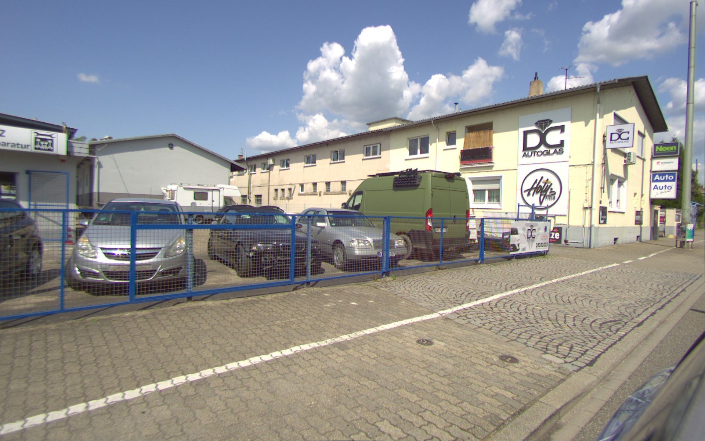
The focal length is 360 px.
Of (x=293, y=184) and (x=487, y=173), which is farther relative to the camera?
(x=293, y=184)

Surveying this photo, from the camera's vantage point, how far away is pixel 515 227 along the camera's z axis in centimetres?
1141

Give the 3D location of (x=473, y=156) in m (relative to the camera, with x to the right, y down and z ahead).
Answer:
(7.36, -3.41, 21.40)

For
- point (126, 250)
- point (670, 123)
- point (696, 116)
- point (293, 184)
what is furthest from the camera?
point (293, 184)

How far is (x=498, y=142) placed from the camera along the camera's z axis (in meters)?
20.4

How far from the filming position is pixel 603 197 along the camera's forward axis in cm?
1678

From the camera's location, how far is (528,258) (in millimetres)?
11635

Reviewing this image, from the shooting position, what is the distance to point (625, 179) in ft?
63.8

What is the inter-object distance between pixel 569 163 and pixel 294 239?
16587 mm

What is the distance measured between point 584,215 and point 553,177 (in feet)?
7.33

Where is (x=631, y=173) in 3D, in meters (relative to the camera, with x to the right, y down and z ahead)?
(15.44, -2.23, 19.83)

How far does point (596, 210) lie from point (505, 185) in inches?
178

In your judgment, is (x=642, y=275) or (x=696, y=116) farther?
(x=696, y=116)

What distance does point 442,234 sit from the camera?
10.5 m

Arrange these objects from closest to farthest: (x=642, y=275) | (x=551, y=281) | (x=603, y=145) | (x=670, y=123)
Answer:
1. (x=551, y=281)
2. (x=642, y=275)
3. (x=603, y=145)
4. (x=670, y=123)

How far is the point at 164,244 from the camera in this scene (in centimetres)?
568

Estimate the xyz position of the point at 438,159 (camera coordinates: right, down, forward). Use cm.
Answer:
(585, -351, 2340)

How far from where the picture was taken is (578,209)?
1739 centimetres

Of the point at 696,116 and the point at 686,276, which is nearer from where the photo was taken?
the point at 686,276

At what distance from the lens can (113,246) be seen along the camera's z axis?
17.5 feet

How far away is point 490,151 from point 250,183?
30726 mm

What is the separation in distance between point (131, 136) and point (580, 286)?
3194cm

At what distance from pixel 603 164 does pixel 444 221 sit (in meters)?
11.1
